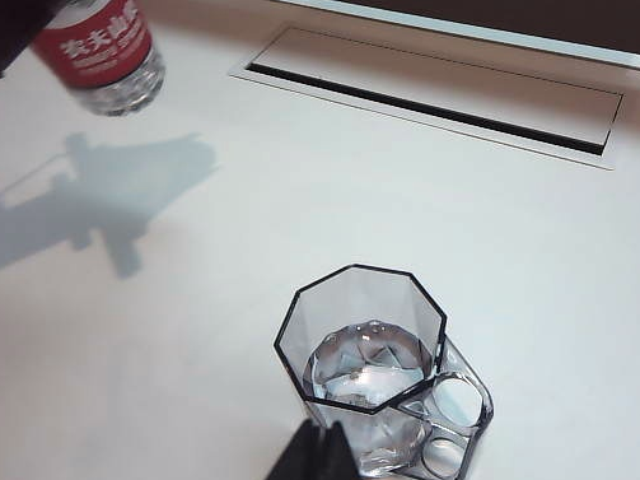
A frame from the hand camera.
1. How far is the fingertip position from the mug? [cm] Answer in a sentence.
Distance from the claw tips to the mug is estimated at 25.7 centimeters.
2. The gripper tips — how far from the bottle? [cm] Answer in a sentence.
From the fingertips, the distance to the bottle comes to 31.6 centimeters.
